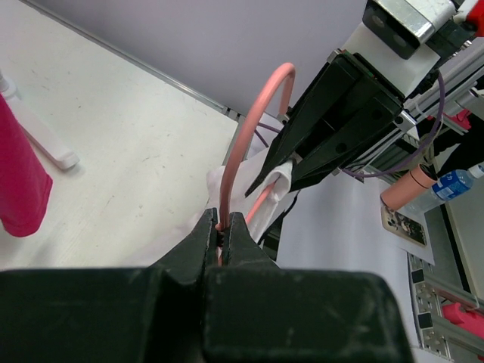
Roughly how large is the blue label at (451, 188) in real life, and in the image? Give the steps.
Actual size ≈ 6.3 cm
Endpoints: (441, 177), (457, 196)
Apparent size = √((457 − 441)² + (196 − 177)²) = 25 px
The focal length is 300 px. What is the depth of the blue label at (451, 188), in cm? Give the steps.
Depth = focal length × actual size ÷ apparent size = 300 × 6.3 ÷ 25 = 75.6 cm
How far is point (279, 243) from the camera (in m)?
0.611
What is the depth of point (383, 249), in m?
0.742
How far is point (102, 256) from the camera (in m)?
0.446
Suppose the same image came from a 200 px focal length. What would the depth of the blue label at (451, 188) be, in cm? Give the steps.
Depth = focal length × actual size ÷ apparent size = 200 × 6.3 ÷ 25 = 50.4 cm
